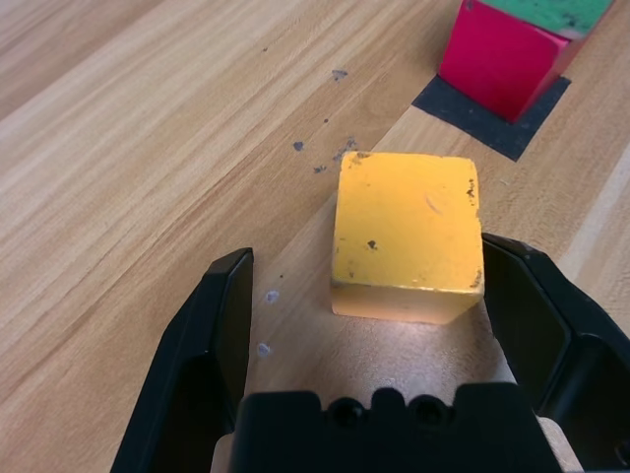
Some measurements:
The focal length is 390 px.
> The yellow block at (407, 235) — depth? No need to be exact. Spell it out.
Ten centimetres
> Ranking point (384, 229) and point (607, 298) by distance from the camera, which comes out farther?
Point (607, 298)
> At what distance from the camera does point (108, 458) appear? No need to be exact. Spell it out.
Eleven centimetres
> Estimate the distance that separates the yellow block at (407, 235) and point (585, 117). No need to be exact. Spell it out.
Twelve centimetres
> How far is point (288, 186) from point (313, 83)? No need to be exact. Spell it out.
Five centimetres
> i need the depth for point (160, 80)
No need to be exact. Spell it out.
Seventeen centimetres
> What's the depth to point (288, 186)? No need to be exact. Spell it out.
Fifteen centimetres
